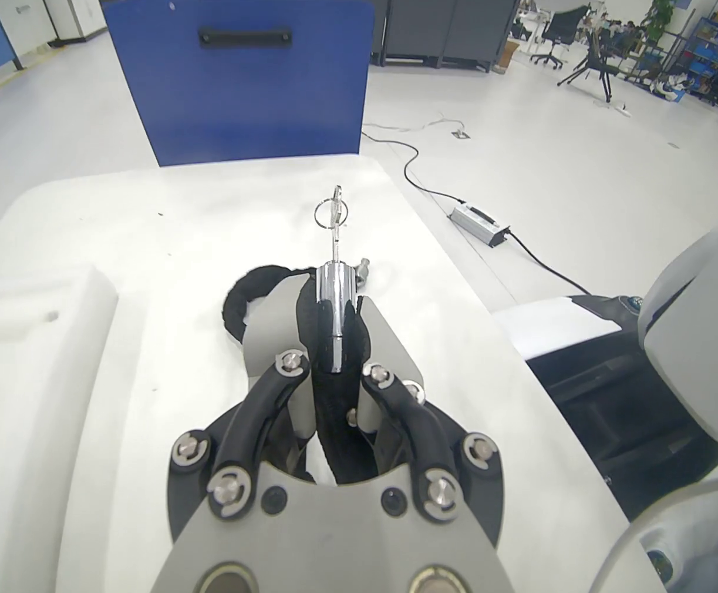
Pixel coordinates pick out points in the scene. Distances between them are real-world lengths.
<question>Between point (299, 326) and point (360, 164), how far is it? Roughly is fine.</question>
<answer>19 inches</answer>
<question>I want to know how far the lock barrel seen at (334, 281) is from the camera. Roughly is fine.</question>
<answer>5 inches</answer>
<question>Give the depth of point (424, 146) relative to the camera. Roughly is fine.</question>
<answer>83 inches</answer>
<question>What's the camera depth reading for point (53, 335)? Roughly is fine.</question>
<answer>8 inches</answer>
